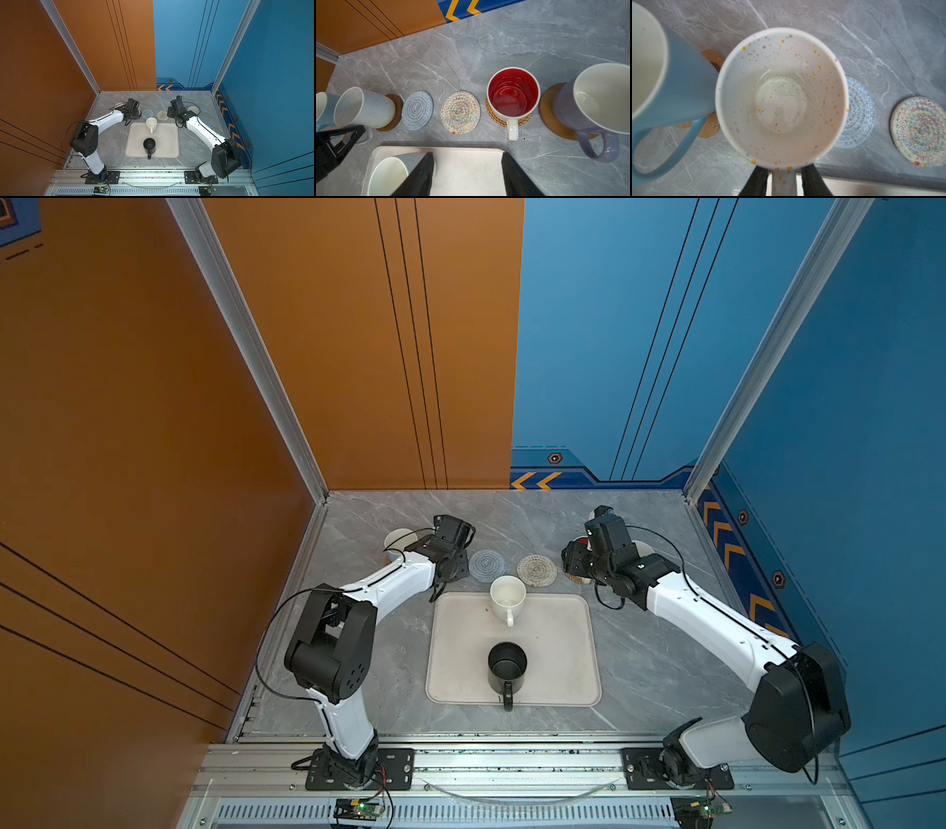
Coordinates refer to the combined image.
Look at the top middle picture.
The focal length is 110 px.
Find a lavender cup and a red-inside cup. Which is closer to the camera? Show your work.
Lavender cup: pixel (596, 101), depth ≈ 20.2 cm
Red-inside cup: pixel (513, 94), depth ≈ 25.8 cm
Compare the depths: 20.2 < 25.8
Answer: lavender cup
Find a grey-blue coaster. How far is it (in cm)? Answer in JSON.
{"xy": [417, 110], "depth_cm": 31.9}
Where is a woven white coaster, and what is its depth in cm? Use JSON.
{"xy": [460, 112], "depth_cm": 28.3}
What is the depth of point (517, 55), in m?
0.29
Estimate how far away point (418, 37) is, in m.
0.42
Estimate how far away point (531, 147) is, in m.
0.23
